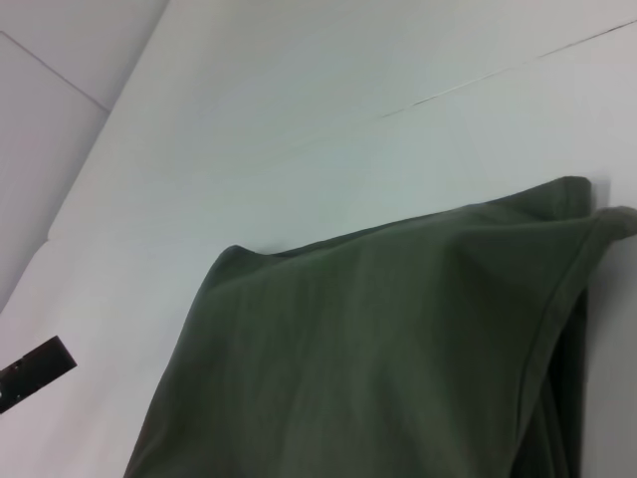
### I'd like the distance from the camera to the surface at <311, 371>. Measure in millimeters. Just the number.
313

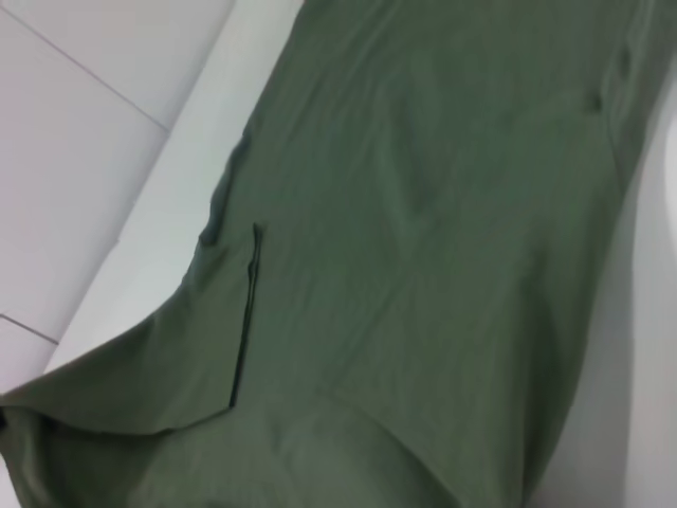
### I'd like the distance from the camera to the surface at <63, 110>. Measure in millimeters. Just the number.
969

